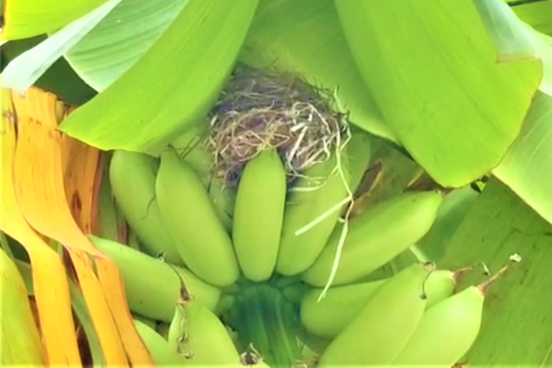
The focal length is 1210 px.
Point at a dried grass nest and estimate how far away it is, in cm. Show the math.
Location: (273, 122)
Endpoints: (209, 124), (346, 120)
Span in the image = sqrt((346 - 209)^2 + (124 - 120)^2) = 137 px
Actual span ≈ 10.1 cm
Distance = focal length * actual span / span in the image = 1210 * 10.1 / 137 = 89.2 cm
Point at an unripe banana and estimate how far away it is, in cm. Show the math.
Location: (356, 300)
Endpoints: (299, 316), (453, 280)
Span in the image = sqrt((453 - 299)^2 + (316 - 280)^2) = 158 px
Actual span ≈ 11.9 cm
Distance = focal length * actual span / span in the image = 1210 * 11.9 / 158 = 91.1 cm
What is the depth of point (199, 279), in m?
0.906
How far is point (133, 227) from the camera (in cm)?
93.6
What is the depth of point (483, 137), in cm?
87.6
